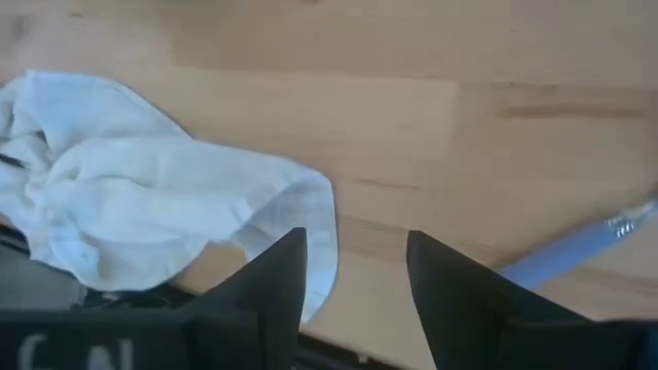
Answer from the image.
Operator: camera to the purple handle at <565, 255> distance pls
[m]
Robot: 0.183 meters
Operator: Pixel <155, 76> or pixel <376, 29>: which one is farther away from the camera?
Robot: Pixel <155, 76>
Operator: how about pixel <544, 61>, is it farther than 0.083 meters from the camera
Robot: Yes
